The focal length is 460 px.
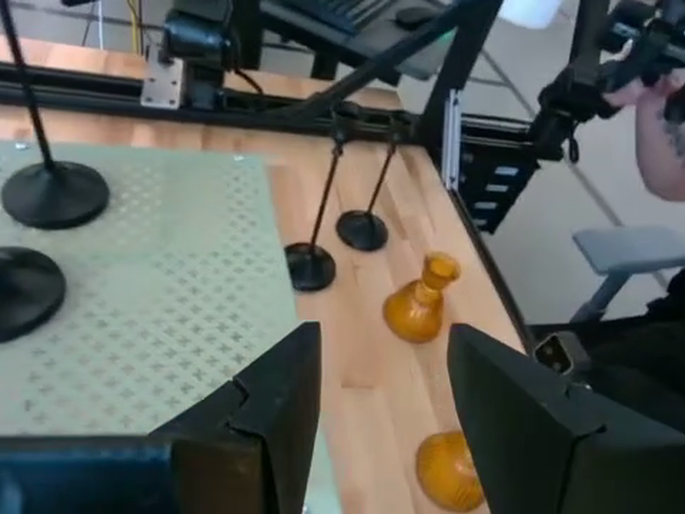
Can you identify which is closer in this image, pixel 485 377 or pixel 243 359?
pixel 485 377

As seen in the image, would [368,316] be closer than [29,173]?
No

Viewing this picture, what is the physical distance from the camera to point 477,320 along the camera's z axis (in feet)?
1.774

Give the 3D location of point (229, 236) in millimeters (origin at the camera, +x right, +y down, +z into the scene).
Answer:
(-86, -16, 351)

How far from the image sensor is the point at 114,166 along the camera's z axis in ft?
1.211

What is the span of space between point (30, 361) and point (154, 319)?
68 millimetres

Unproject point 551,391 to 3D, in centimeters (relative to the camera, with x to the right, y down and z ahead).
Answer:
(3.2, 2.1, 7.0)

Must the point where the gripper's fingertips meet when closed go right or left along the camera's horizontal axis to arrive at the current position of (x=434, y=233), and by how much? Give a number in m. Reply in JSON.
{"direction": "right", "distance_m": 0.114}

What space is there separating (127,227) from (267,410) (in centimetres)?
30.6

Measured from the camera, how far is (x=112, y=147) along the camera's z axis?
38.1 cm

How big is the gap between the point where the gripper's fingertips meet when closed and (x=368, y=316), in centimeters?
40.0

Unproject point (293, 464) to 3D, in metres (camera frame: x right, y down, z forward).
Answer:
(-0.008, 0.034, 0.075)

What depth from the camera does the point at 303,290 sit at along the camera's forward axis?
508 mm

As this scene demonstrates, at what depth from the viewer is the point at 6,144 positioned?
1.171 ft

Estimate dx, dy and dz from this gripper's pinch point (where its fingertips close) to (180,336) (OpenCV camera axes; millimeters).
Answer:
(-111, 29, 176)

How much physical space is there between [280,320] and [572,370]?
32.7 centimetres

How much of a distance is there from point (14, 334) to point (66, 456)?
0.275 m

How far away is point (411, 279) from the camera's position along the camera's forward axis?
56.1cm

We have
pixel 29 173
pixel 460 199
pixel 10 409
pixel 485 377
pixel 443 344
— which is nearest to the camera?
pixel 485 377

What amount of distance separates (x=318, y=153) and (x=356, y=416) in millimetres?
400

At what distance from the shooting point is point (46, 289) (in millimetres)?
277

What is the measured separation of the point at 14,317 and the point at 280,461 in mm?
260

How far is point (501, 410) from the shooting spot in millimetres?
78

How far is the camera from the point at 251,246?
34.9cm

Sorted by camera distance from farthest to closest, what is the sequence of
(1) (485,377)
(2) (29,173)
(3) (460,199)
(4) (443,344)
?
(3) (460,199)
(4) (443,344)
(2) (29,173)
(1) (485,377)

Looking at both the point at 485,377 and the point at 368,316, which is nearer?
the point at 485,377

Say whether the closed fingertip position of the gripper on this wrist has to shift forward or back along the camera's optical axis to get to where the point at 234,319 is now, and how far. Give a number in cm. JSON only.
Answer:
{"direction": "forward", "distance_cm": 19.4}
